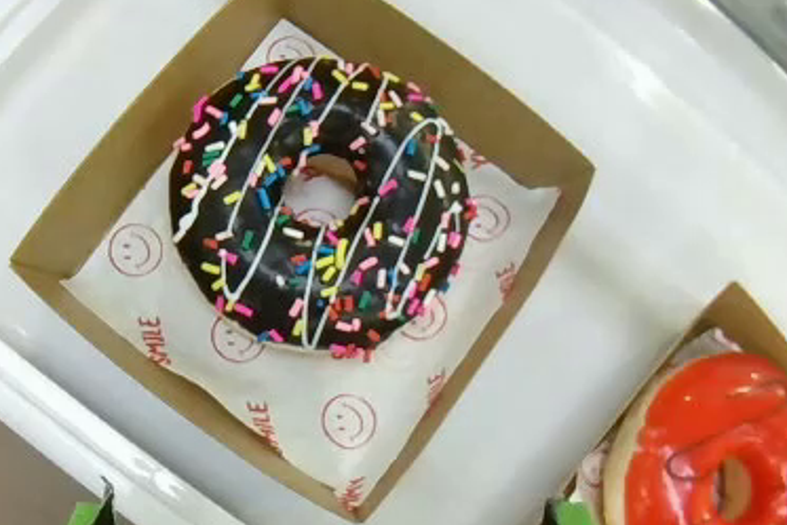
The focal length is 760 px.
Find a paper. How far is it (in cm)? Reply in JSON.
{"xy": [338, 416], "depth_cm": 23.0}
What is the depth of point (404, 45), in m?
0.242
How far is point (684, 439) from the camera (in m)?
0.227
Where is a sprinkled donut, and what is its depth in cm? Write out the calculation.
Pixel: (309, 285)
Edges: (172, 175), (464, 231)
Span in pixels = sqrt((464 - 172)**2 + (231 - 175)**2) = 297 px
True span ~ 8.8 cm
Distance = focal length * true span / span in pixels = 760 * 8.8 / 297 = 22.5 cm
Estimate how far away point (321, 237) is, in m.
0.216
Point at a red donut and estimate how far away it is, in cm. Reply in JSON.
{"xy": [714, 475], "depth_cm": 22.8}
